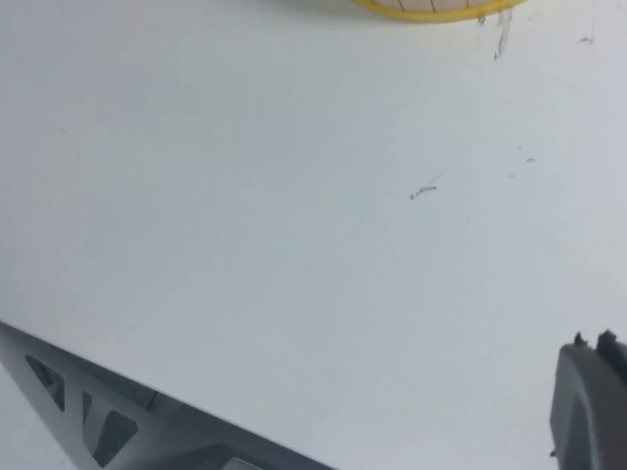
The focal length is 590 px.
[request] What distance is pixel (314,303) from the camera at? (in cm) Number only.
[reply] 37.9
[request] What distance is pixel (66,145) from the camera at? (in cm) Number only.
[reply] 43.9
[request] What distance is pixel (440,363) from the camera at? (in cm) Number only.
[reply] 35.3
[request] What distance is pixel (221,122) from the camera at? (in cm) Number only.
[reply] 39.6
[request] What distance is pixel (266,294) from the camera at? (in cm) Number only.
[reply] 39.0
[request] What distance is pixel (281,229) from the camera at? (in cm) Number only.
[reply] 38.5
